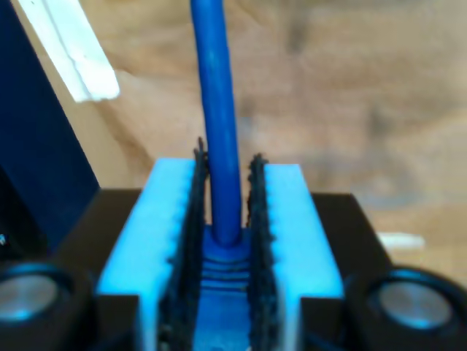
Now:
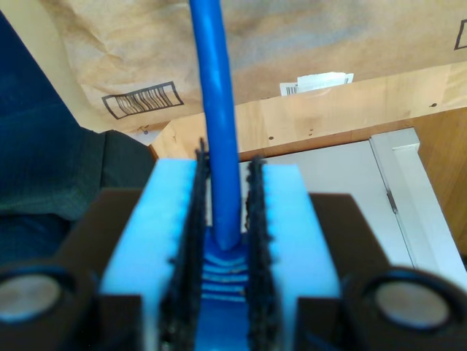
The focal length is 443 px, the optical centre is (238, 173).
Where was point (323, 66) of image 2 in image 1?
[394, 228]
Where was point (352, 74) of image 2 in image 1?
[425, 239]
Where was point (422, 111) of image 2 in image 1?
out of view
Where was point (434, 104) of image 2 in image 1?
out of view
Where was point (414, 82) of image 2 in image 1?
out of view
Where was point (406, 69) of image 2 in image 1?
out of view
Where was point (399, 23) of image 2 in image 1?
out of view
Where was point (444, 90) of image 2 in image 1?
out of view
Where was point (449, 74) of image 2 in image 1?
out of view
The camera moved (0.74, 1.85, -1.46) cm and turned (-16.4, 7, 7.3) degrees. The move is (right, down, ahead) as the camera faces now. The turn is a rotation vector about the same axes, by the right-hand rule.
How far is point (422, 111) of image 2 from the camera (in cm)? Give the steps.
In image 1: out of view, so can't triangulate
Estimated depth ≈ 66.0 cm
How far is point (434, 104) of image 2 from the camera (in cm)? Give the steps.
In image 1: out of view, so can't triangulate
Estimated depth ≈ 65.0 cm
